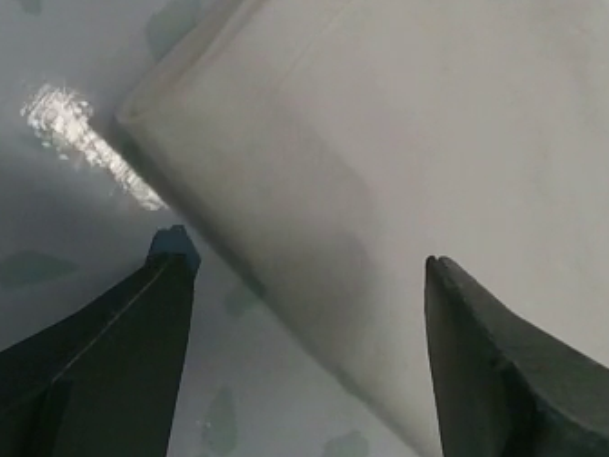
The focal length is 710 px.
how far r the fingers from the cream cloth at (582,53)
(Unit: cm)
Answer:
12.2 centimetres.
